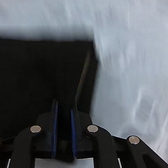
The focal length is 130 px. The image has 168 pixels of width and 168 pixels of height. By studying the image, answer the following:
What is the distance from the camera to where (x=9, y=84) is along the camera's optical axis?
6.60 inches

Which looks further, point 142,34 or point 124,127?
point 142,34

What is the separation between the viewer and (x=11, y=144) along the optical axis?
0.216ft

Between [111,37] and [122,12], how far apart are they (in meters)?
0.108

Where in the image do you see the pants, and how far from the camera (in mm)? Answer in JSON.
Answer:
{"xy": [11, 82], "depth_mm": 168}

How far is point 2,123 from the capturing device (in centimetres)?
14.4

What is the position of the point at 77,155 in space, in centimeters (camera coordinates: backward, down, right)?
(-6.8, 4.0, -0.2)

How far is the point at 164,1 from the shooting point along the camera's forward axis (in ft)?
1.140

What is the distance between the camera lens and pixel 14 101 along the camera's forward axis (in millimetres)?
155

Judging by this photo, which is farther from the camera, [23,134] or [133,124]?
[133,124]

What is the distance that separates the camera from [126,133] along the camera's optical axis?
0.169 meters

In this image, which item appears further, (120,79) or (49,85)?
(120,79)

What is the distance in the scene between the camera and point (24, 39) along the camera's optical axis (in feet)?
0.728

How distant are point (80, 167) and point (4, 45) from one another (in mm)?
238

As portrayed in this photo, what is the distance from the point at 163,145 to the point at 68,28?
0.930ft

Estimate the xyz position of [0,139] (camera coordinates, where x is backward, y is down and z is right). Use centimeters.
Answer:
(-6.3, 3.5, -4.7)

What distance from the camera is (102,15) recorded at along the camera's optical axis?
0.293 metres

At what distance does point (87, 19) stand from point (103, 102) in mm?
199
